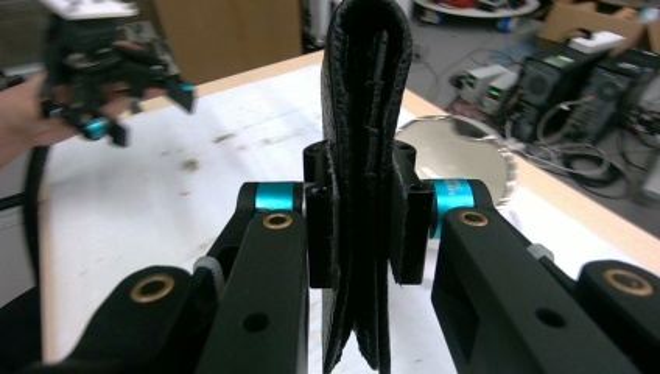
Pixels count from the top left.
**What depth would a depth sensor at the camera report for the surface at 73,206?
1: 0.19 meters
2: 0.09 meters
3: 0.41 meters**
3: 0.41 meters

**What depth would a depth sensor at the camera report for the surface at 31,223?
1: 0.40 meters
2: 0.21 meters
3: 0.77 meters
4: 0.11 meters**
1: 0.40 meters

**What depth would a depth sensor at the camera report for the surface at 480,276?
1: 0.03 meters
2: 0.12 meters
3: 0.06 meters
4: 0.02 meters**
3: 0.06 meters

